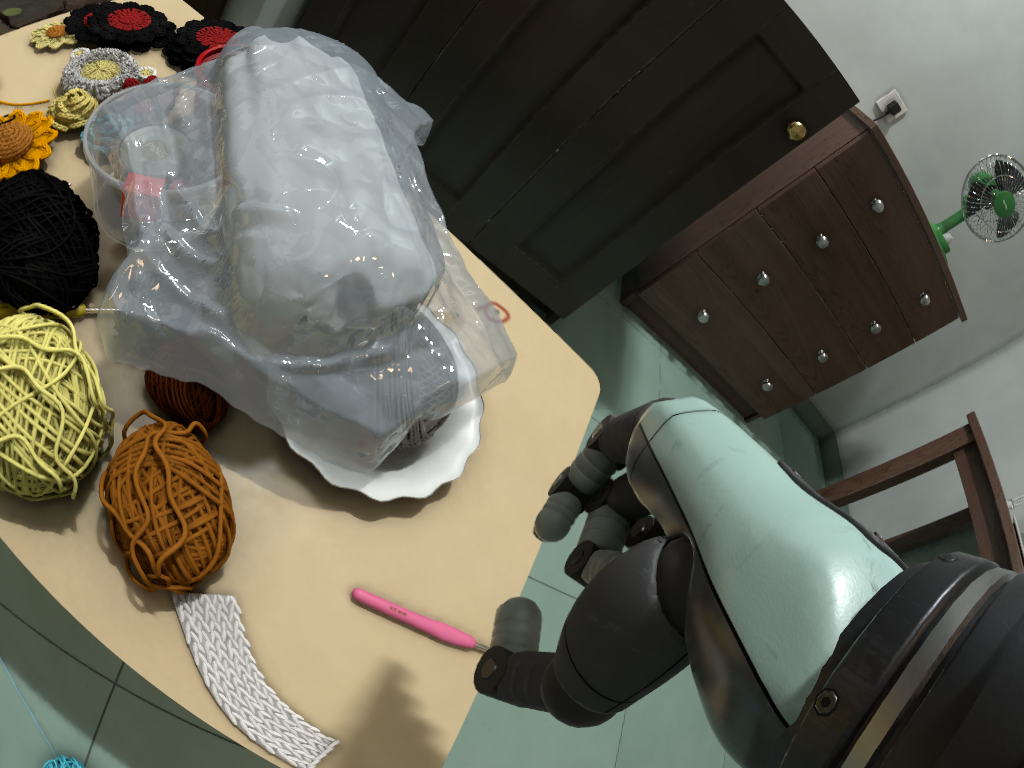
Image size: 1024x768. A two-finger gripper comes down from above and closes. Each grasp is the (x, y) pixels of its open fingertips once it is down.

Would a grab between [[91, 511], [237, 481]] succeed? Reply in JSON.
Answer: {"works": true}

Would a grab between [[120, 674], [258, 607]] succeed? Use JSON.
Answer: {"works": false, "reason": "misses"}

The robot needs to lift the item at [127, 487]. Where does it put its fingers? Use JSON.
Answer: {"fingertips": [[92, 521], [241, 485]]}

